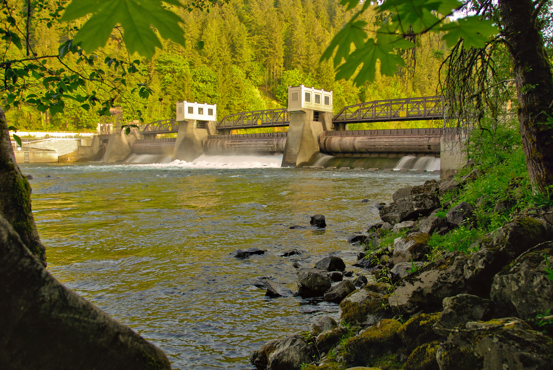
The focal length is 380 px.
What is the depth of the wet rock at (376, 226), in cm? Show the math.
Edges: (367, 229), (383, 223)
Physical size ≈ 34.5 cm
Apparent size = √((383 − 367)² + (229 − 223)²) = 17 px
Depth = focal length × physical size / apparent size = 380 × 34.5 / 17 = 771.2 cm
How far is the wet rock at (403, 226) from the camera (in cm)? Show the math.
Edges: (392, 229), (415, 223)
Physical size ≈ 39.0 cm
Apparent size = √((415 − 392)² + (229 − 223)²) = 24 px
Depth = focal length × physical size / apparent size = 380 × 39.0 / 24 = 617.5 cm
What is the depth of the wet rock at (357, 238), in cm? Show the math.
Edges: (348, 238), (366, 238)
Physical size ≈ 32.8 cm
Apparent size = 366 − 348 = 18 px
Depth = focal length × physical size / apparent size = 380 × 32.8 / 18 = 692.4 cm
